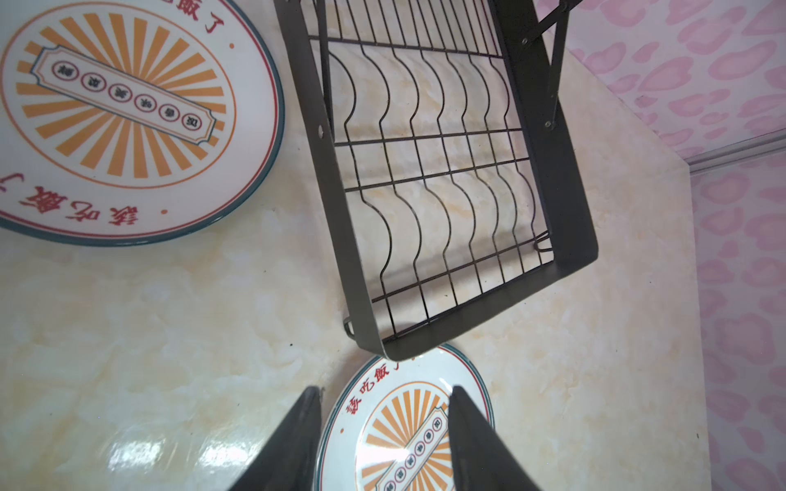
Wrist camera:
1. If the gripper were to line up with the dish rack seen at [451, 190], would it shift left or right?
Right
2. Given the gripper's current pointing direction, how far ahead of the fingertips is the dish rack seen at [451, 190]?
232 mm
